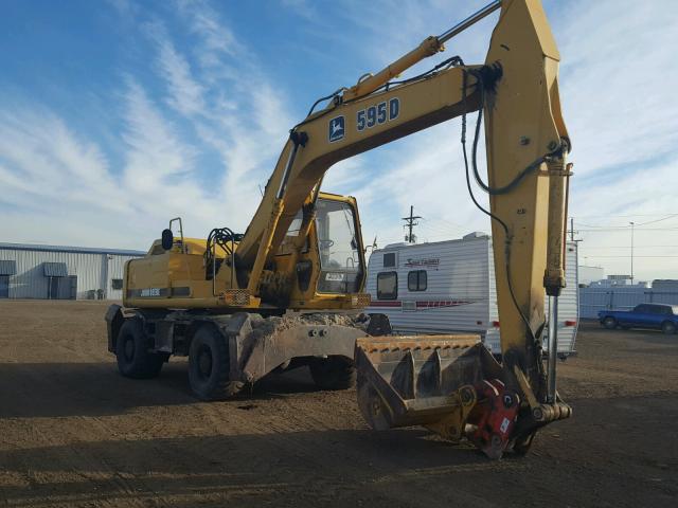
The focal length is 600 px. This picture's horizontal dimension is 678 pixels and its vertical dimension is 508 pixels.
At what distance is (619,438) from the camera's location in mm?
6938

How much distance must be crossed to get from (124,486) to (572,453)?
436 centimetres

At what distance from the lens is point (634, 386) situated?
11117 millimetres

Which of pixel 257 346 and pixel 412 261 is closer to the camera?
pixel 257 346

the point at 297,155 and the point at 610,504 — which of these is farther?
the point at 297,155

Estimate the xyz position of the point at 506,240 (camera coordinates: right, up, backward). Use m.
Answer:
(1.60, 0.13, -5.70)

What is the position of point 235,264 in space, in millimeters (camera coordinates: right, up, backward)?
(-1722, -168, -9977)

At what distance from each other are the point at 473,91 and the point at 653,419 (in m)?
5.24

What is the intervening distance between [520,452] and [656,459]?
1.45 meters

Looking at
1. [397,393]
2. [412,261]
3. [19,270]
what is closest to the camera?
[397,393]

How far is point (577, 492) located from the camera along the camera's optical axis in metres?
4.93

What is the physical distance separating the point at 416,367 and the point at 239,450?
2.05 m

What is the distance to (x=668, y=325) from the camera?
27.5 metres

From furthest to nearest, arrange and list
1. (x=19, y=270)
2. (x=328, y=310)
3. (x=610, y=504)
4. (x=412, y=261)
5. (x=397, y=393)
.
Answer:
(x=19, y=270) > (x=412, y=261) > (x=328, y=310) > (x=397, y=393) > (x=610, y=504)

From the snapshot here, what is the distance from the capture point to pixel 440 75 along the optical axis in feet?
21.5

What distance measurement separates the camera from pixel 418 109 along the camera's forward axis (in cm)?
680

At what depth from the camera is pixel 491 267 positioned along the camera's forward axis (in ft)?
44.0

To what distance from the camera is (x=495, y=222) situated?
5840 mm

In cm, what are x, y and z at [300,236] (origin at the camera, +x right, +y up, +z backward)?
(-63, 28, -968)

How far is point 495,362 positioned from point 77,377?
26.4 feet

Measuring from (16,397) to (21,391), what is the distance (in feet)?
1.81

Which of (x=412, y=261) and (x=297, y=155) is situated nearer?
(x=297, y=155)

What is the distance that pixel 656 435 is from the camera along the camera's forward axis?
23.5 feet
